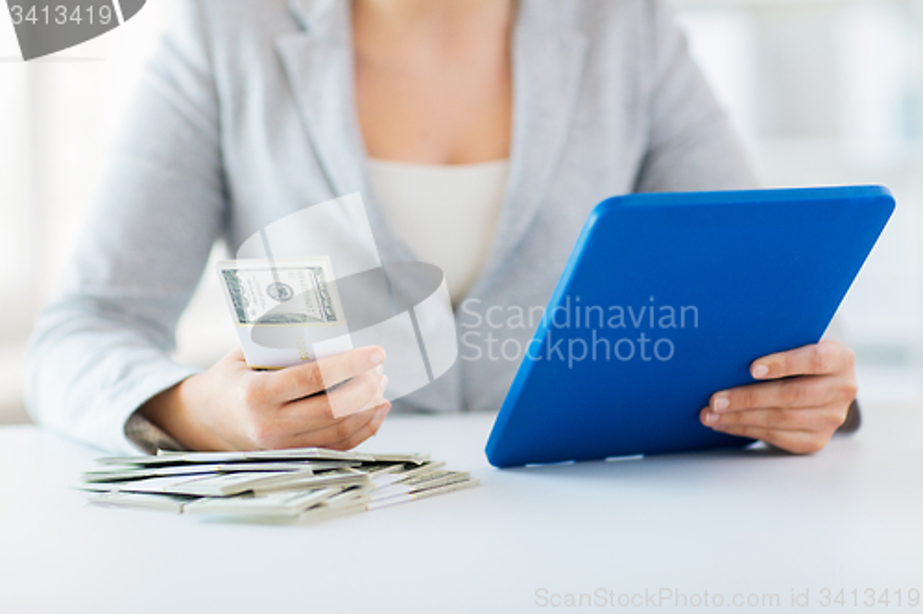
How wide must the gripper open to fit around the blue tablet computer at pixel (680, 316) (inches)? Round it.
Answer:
Approx. 6 inches.
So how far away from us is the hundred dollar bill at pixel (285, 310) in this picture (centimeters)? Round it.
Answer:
Approx. 71 centimeters.
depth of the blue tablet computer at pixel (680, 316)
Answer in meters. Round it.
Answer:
Approx. 0.70 meters.
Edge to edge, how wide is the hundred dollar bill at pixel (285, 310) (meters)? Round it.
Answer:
Approx. 0.08 meters.
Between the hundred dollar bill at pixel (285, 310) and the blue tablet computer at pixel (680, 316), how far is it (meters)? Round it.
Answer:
Approx. 0.24 meters.
